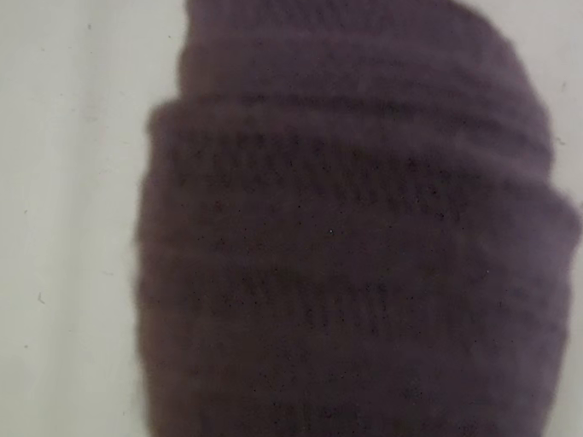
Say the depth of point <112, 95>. About 0.257 m.
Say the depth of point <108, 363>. About 0.280 m.
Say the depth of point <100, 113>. About 0.263 m.
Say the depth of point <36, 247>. About 0.304 m.
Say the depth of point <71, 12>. About 0.267 m.
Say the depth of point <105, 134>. About 0.263 m.
